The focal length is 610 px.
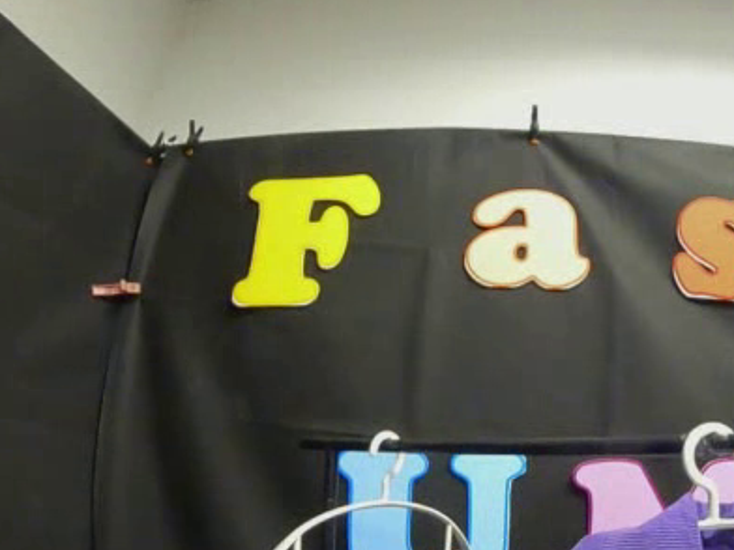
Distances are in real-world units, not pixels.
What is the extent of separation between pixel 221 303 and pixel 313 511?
18.92 inches

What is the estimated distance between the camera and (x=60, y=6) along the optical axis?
4.974ft

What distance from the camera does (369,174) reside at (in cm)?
124.2

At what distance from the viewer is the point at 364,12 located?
1.97m

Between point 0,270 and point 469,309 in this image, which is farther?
point 469,309

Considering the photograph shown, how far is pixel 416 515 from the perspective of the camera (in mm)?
932

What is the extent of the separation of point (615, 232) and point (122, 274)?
3.252ft

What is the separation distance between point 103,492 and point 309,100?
1384 mm

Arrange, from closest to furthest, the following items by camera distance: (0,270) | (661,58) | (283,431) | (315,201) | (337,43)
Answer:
(0,270), (283,431), (315,201), (661,58), (337,43)

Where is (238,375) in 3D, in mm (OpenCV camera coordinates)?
(-243, 204, 1086)

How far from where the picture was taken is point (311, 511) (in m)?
0.97

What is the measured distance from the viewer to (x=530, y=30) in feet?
5.90

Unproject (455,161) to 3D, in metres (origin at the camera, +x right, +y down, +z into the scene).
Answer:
(0.178, -0.274, 1.233)

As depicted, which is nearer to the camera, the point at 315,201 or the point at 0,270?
the point at 0,270

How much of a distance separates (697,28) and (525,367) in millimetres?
1518

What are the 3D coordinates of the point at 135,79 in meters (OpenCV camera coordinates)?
(-0.834, -0.816, 1.932)

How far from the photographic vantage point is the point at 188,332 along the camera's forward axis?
113.5 centimetres

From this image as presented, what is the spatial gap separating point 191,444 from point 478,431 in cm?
52.9

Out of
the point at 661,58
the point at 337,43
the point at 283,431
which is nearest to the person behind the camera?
the point at 283,431

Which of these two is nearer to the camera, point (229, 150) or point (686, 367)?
point (686, 367)

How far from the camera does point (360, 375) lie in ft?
3.46

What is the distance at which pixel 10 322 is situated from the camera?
862 millimetres

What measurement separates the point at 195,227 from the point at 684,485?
1.11 meters
